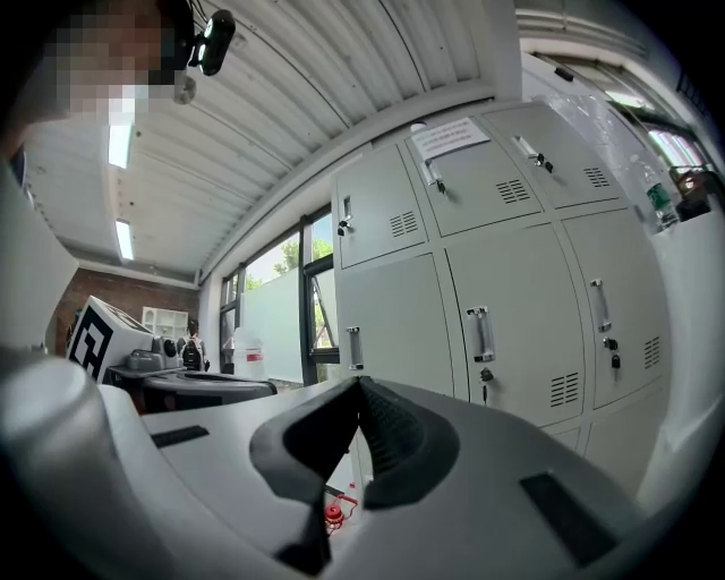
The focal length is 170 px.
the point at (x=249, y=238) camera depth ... 81.0 in
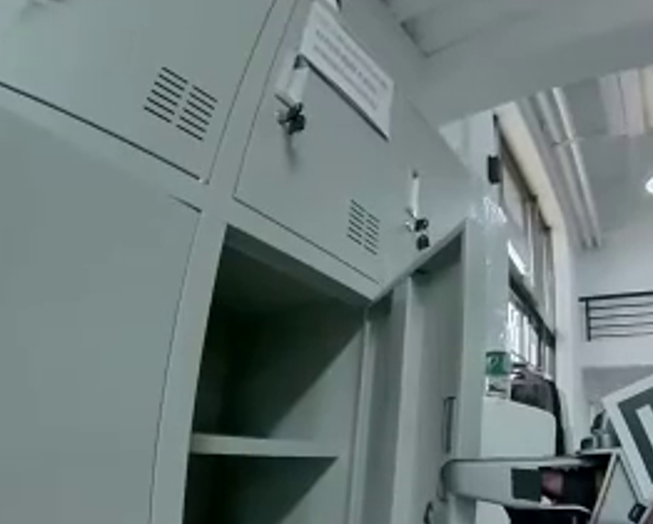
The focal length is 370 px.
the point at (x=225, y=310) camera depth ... 28.4 in
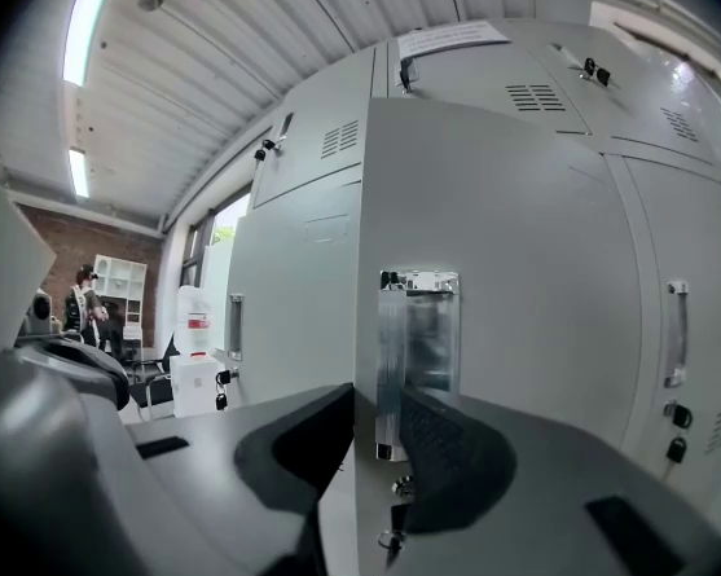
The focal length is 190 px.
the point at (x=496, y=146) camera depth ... 6.1 in
